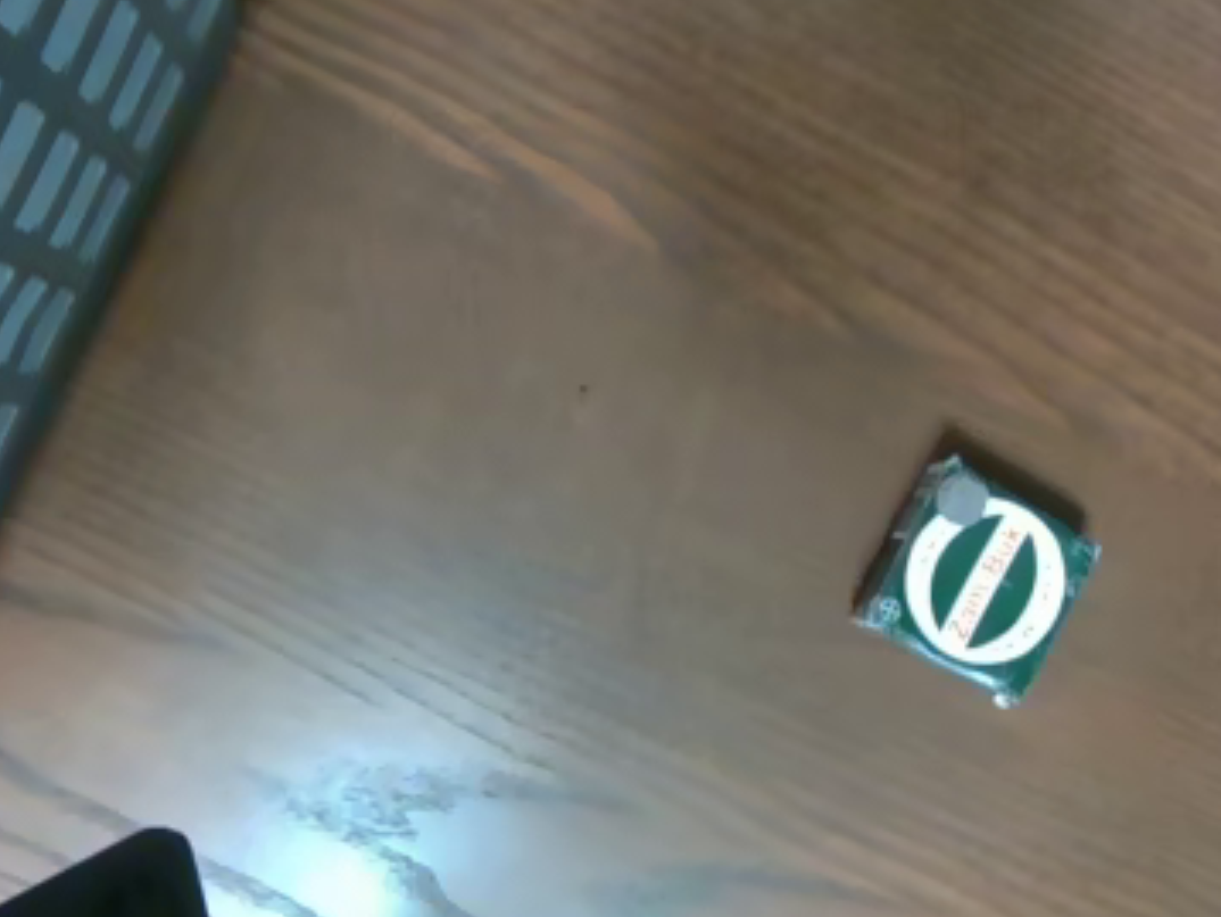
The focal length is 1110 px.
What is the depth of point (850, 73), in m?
0.399
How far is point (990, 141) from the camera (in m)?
0.405
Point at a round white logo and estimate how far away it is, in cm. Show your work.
Position in the image: (949, 628)
Endpoints: (907, 608), (1061, 563)
Apparent size = √((1061 − 907)² + (608 − 563)²) = 160 px
Real size ≈ 5.6 cm
Distance = focal length × real size ÷ apparent size = 1110 × 5.6 ÷ 160 = 38.9 cm
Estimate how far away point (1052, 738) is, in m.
0.405
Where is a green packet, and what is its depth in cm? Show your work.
Position in the image: (980, 570)
Endpoints: (893, 530), (1058, 626)
Apparent size = √((1058 − 893)² + (626 − 530)²) = 191 px
Real size ≈ 6.6 cm
Distance = focal length × real size ÷ apparent size = 1110 × 6.6 ÷ 191 = 38.4 cm
